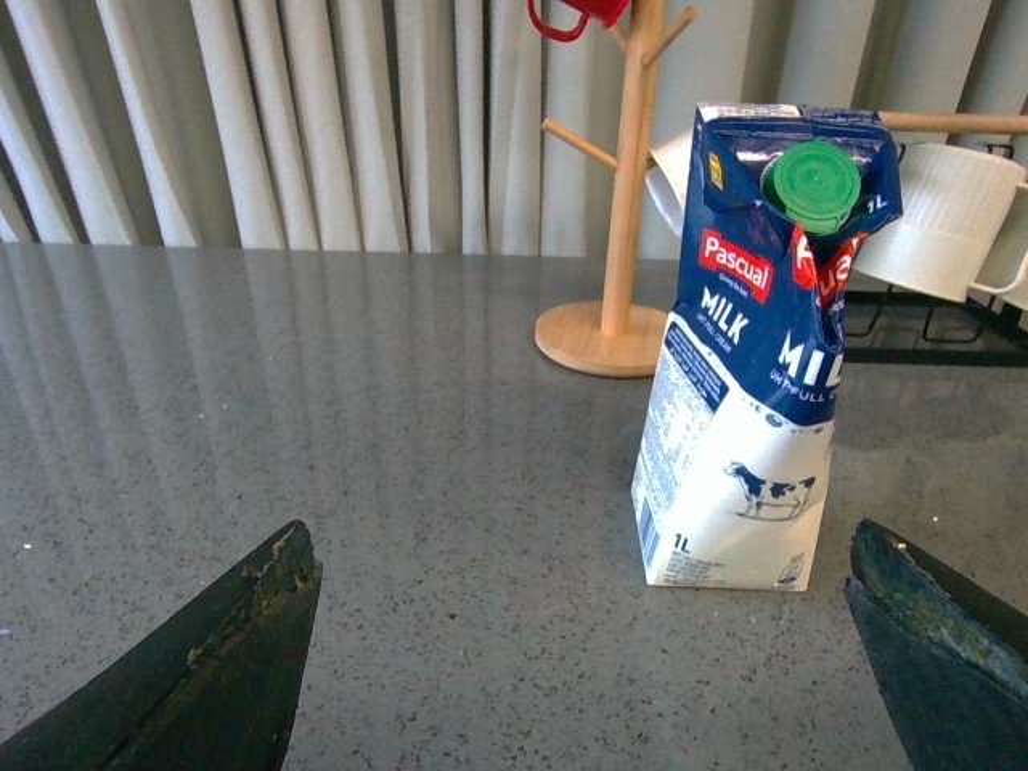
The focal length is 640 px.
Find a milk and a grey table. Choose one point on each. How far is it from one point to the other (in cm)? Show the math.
Milk: pixel (747, 371), depth ≈ 23.7 cm
Grey table: pixel (320, 420), depth ≈ 41.7 cm
Offset across the image ≈ 21.4 cm
Depth offset = 41.7 − 23.7 = 18.0 cm
Straight-line distance = √(offset across the image² + depth offset²) = √(21.4² + 18.0²) = 28.0 cm
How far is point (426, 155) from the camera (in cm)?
66.9
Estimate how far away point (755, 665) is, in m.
0.260
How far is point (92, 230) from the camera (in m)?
0.724
